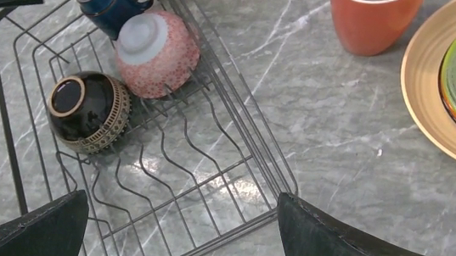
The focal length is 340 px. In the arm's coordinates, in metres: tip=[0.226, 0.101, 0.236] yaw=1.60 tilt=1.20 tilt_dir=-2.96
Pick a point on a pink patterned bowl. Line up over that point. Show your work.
Pink patterned bowl: pixel (158, 53)
Where the gripper would land: (271, 233)
Offset right in the image ≈ -0.103 m
Offset up in the image ≈ 0.200 m
Image right, in the arm's axes = (cos(yaw), sin(yaw)) = (cos(1.60), sin(1.60)) = (-0.029, 1.000)
Image up, in the arm's axes = (-sin(yaw), cos(yaw)) = (-1.000, -0.029)
Move = offset right × image right + offset up × image up = -0.103 × (-0.029, 1.000) + 0.200 × (-1.000, -0.029) = (-0.197, -0.109) m
Target = tip + move = (0.226, 0.101) + (-0.197, -0.109) = (0.029, -0.008) m
Distance to move = √((-0.197)² + (-0.109)²) = 0.225 m
Lined up before the move (within 0.02 m)? 0.225 ≥ 0.02, so no
